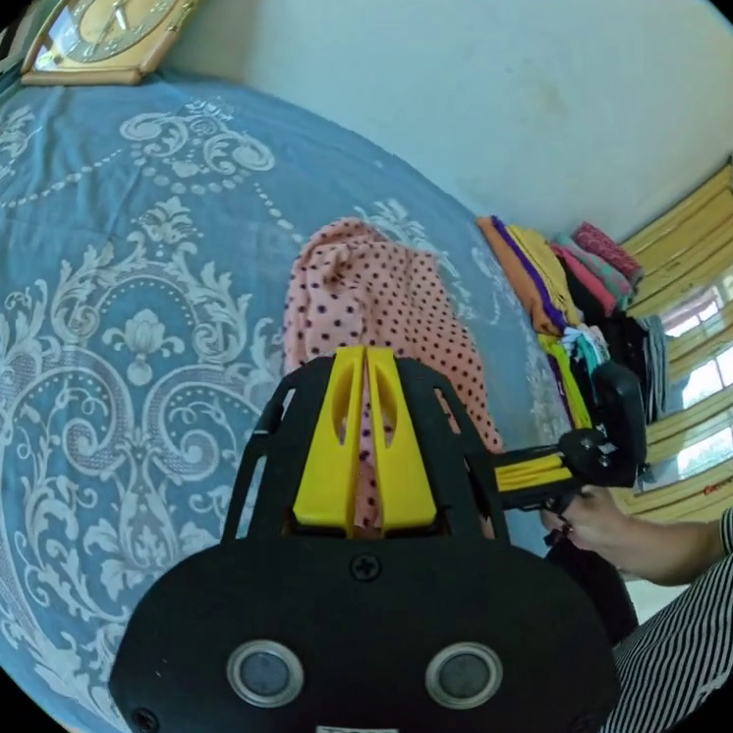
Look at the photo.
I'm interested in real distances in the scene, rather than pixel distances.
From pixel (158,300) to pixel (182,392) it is 9.7cm.
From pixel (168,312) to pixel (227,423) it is 12.1cm.
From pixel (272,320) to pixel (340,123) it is 76.2cm.
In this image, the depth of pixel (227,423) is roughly 21.9cm.
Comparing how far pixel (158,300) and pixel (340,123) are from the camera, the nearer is pixel (158,300).
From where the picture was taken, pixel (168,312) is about 22.0cm away.
